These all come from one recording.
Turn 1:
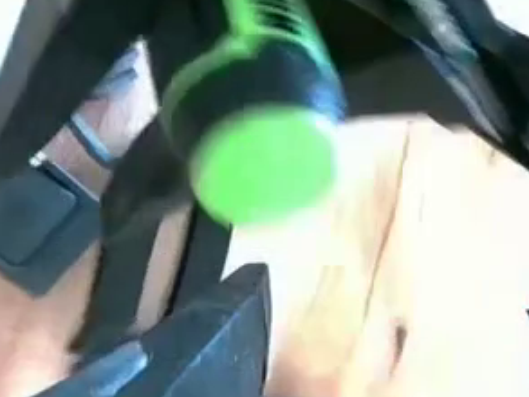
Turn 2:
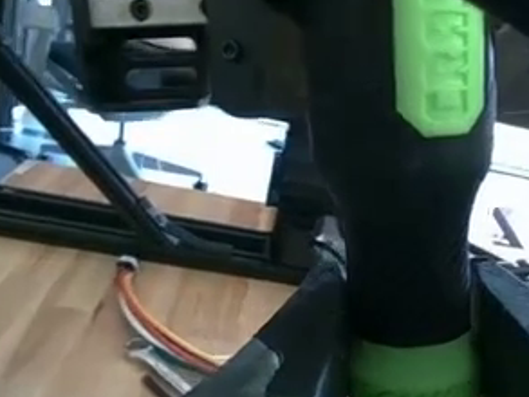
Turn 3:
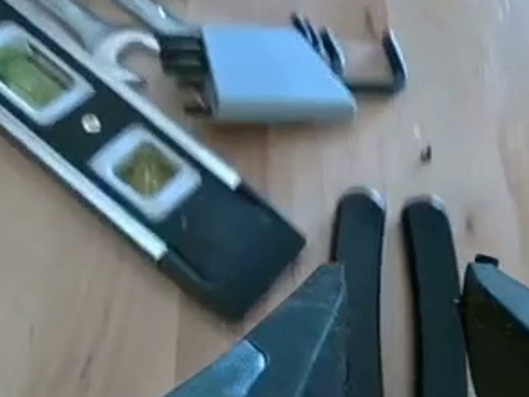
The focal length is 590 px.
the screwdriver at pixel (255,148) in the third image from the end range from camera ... 8.3 centimetres
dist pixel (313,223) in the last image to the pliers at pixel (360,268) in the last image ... 2.6 centimetres
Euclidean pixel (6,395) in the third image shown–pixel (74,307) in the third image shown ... 3.0 centimetres
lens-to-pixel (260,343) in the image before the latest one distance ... 7.4 centimetres
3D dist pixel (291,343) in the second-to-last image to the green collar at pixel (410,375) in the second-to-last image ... 2.5 centimetres
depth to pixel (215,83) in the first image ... 8.5 centimetres
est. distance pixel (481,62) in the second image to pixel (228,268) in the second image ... 57.3 centimetres
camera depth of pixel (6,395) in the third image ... 18.4 centimetres
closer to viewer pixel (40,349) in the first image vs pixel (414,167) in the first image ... Pixel (40,349) in the first image
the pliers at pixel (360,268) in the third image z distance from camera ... 20.6 centimetres
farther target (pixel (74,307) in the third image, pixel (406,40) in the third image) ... Pixel (406,40) in the third image
